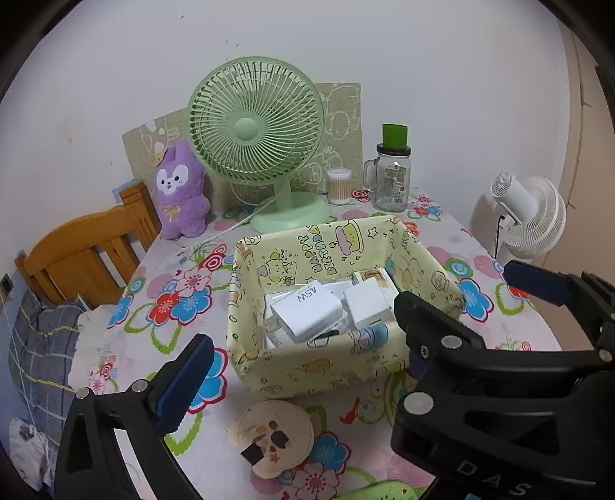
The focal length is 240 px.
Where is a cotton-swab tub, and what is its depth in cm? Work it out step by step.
Position in the image: (338, 184)
Edges: (327, 186), (351, 186)
Apparent size = 351 − 327 = 24 px
True size ≈ 5.4 cm
Depth = focal length × true size / apparent size = 240 × 5.4 / 24 = 54.0 cm
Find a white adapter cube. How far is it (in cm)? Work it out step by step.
Position in the image: (366, 303)
Edges: (349, 312), (384, 297)
Apparent size = √((384 − 349)² + (312 − 297)²) = 38 px
True size ≈ 3.9 cm
Depth = focal length × true size / apparent size = 240 × 3.9 / 38 = 24.6 cm
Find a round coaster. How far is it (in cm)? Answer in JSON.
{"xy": [273, 437], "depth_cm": 17.6}
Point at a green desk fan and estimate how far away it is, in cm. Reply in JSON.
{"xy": [255, 130], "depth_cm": 28.1}
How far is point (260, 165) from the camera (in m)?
0.33
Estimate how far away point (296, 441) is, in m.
0.17
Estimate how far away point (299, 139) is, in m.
0.31
